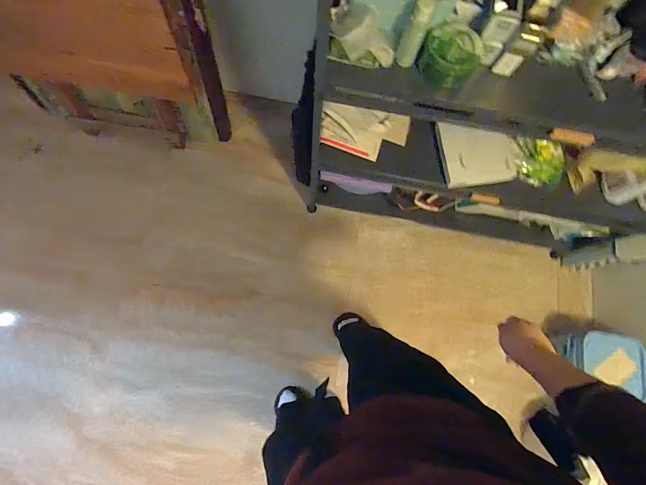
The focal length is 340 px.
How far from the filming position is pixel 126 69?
1237 millimetres

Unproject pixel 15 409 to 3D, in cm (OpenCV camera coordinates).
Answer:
(-108.8, 59.0, 121.8)

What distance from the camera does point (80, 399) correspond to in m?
1.22

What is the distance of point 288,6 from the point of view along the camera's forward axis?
3.795 ft

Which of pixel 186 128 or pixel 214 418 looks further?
pixel 186 128

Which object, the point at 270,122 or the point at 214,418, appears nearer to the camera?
the point at 214,418

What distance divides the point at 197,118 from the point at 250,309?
29.92 inches

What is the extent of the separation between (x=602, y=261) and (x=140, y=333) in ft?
5.71

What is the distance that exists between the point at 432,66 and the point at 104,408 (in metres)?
1.47

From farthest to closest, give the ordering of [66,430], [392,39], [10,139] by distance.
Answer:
[10,139], [66,430], [392,39]

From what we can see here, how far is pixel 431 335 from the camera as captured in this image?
4.661 ft

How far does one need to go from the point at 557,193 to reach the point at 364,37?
31.96 inches

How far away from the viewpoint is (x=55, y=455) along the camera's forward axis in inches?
46.66

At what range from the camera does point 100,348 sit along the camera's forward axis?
1248 mm

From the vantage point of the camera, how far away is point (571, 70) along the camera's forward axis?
0.71 metres

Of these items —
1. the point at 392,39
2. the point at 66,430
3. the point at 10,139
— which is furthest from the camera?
the point at 10,139

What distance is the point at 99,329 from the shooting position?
1.26m

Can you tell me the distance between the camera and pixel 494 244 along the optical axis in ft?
4.53

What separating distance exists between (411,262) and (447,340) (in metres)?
0.34

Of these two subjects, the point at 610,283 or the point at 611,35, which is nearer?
the point at 611,35

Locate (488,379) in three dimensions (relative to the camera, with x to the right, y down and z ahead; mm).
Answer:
(644, 533, 1339)

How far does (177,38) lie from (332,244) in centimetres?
82.0

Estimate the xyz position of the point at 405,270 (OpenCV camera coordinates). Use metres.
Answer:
(0.346, 0.119, 1.452)
